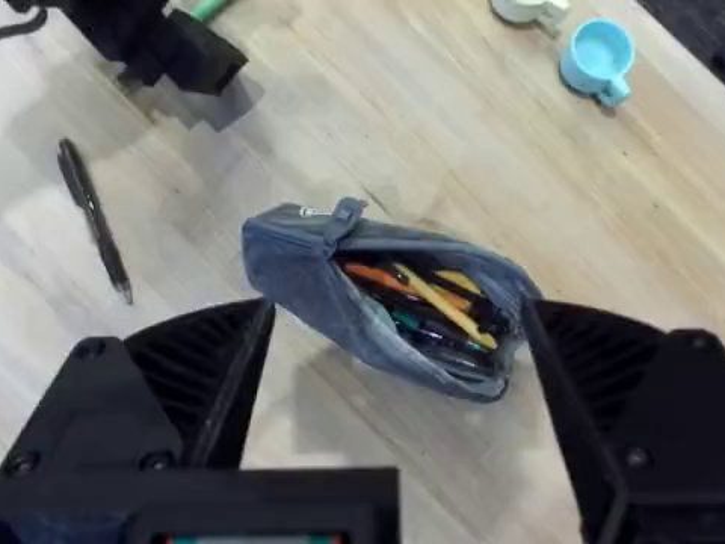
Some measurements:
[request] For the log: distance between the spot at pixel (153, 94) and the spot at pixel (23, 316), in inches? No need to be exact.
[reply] About 8 in.
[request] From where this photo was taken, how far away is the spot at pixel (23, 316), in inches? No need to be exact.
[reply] About 18 in.
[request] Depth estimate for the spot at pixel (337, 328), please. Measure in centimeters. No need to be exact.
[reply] About 42 cm.
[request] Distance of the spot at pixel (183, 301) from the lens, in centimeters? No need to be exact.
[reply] About 45 cm.
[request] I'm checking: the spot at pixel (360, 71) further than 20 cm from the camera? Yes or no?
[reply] Yes.
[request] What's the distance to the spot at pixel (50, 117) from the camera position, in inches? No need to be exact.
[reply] About 19 in.
